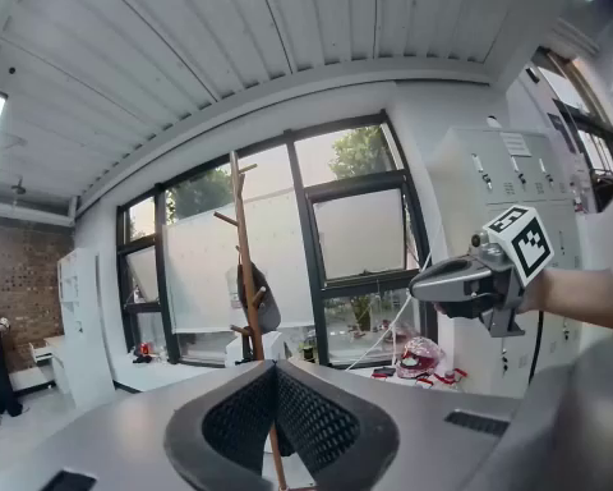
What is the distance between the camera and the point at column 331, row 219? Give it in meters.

Approximately 1.7 m

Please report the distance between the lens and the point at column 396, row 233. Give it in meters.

Approximately 1.6 m

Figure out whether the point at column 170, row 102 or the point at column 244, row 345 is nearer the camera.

The point at column 244, row 345

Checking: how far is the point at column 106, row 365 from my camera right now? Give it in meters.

Approximately 1.3 m

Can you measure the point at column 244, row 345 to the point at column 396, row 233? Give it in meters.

Approximately 1.5 m

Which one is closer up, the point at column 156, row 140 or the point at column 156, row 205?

The point at column 156, row 140

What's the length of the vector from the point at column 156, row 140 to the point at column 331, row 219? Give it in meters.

Approximately 2.0 m

